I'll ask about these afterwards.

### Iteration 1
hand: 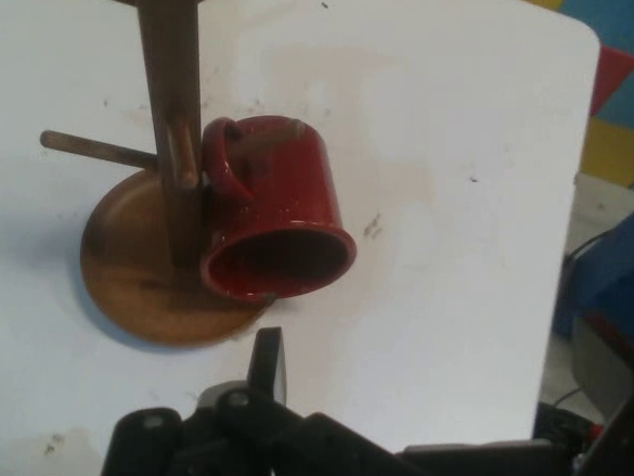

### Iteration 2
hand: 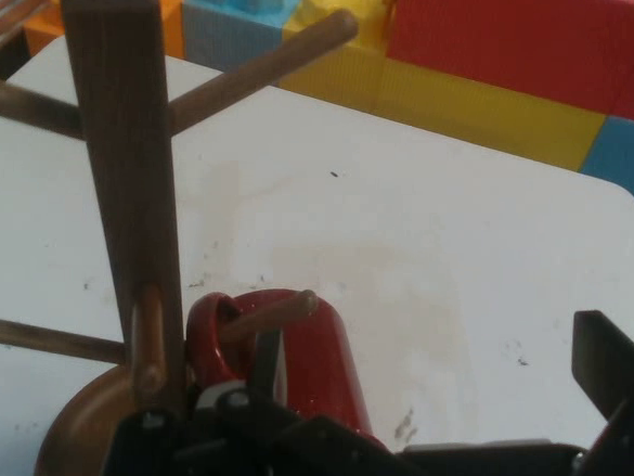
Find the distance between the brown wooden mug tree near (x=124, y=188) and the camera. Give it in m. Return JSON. {"answer_m": 0.193}
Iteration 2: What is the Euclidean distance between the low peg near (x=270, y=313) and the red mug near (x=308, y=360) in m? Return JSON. {"answer_m": 0.044}
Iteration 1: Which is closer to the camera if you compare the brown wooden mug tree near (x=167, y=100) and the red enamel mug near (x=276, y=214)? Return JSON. {"answer": "brown wooden mug tree"}
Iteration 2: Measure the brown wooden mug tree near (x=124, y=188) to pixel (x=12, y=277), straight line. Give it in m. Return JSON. {"answer_m": 0.322}
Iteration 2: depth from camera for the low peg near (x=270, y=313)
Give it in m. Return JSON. {"answer_m": 0.279}
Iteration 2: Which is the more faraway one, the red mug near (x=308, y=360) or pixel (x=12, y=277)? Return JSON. {"answer": "pixel (x=12, y=277)"}
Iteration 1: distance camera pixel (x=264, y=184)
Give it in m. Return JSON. {"answer_m": 0.391}
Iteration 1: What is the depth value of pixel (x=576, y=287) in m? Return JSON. {"answer_m": 1.197}
